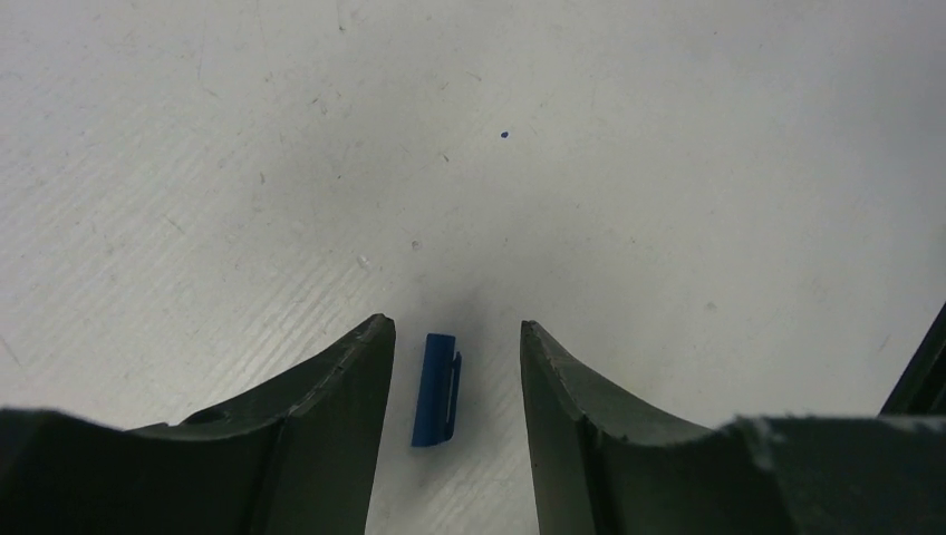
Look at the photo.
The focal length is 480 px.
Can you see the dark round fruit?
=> no
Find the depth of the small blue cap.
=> 18.4 cm
